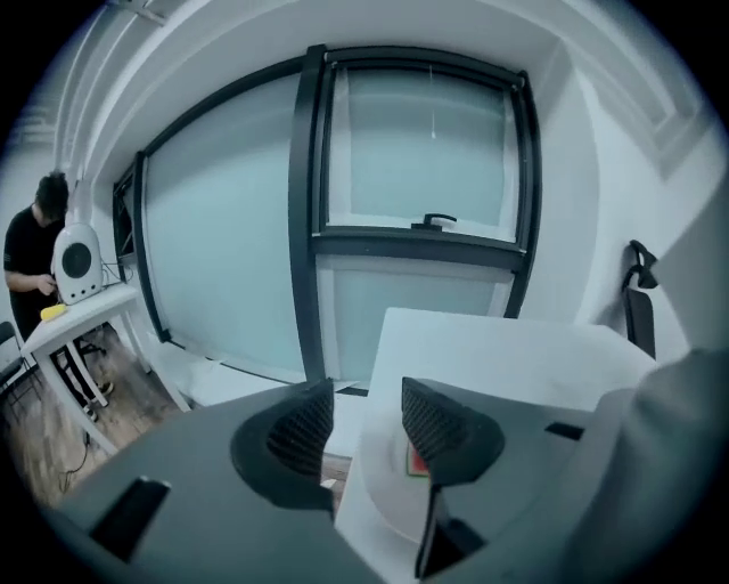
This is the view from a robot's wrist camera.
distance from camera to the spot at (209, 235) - 73 centimeters.
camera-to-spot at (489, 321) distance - 34 centimeters.
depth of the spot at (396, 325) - 33 centimeters.
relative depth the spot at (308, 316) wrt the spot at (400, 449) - 58 centimeters.
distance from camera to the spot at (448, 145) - 50 centimeters.
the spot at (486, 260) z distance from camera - 58 centimeters.
